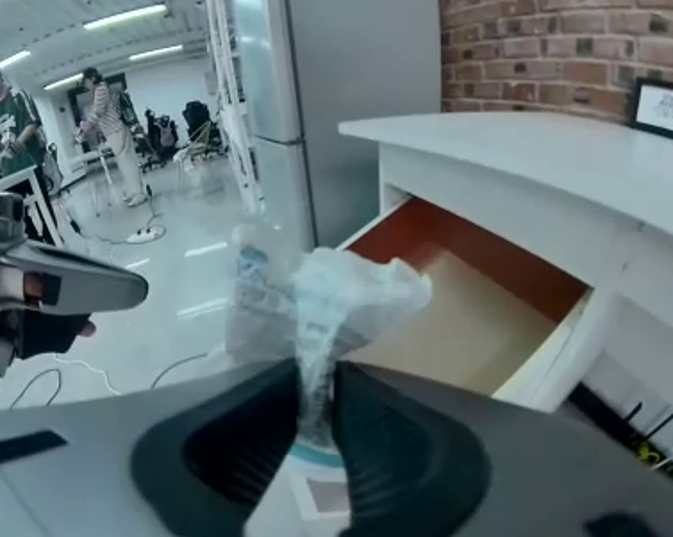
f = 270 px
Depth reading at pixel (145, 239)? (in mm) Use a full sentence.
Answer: Pixel (145, 239) is at a depth of 1707 millimetres.
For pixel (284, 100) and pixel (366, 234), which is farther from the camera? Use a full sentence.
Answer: Comparing pixel (284, 100) with pixel (366, 234), the object at greater depth is pixel (284, 100).
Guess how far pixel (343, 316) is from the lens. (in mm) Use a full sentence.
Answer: The distance between the camera and pixel (343, 316) comes out to 107 millimetres.
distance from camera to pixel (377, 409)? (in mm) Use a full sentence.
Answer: In camera coordinates, pixel (377, 409) has a depth of 85 millimetres.
